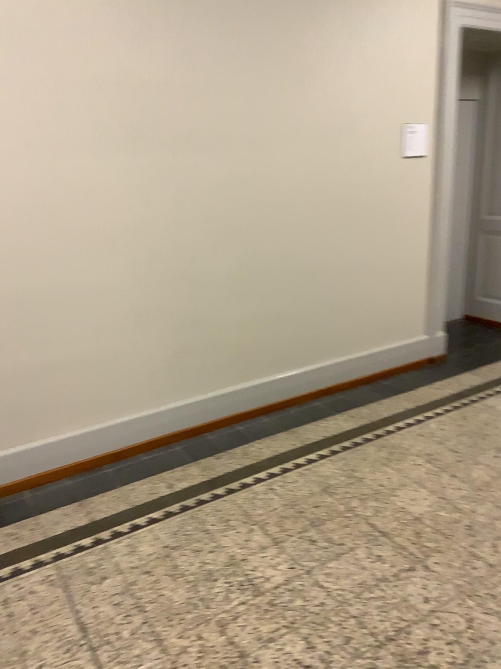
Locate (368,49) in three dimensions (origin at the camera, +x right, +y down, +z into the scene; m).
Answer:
(0.72, -1.68, 3.34)

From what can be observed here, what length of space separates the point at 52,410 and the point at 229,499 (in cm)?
102

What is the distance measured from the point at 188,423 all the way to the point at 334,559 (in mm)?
1336

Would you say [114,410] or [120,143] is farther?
[114,410]

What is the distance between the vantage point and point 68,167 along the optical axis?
263 centimetres

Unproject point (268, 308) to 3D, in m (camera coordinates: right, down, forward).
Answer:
(0.12, -0.12, 3.44)

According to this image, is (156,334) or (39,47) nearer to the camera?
(39,47)

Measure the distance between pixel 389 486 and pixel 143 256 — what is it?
1.70m

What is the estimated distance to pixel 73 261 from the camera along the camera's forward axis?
8.95 ft

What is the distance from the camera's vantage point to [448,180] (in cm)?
391

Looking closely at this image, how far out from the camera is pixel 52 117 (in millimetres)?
2547

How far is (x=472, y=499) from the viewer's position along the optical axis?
2.56 meters

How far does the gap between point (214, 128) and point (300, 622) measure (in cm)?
238

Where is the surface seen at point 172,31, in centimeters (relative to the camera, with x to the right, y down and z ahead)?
(-38, -144, 270)

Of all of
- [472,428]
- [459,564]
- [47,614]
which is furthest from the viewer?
[472,428]

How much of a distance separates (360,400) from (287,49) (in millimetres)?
2146

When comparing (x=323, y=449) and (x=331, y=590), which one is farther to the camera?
(x=323, y=449)

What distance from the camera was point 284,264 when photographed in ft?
11.3

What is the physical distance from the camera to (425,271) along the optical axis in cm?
402

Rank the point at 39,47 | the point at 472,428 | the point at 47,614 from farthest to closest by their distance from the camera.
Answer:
the point at 472,428
the point at 39,47
the point at 47,614

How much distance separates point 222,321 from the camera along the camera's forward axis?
3.29 m

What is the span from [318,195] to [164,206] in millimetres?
1037

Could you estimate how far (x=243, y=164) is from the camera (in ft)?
10.3
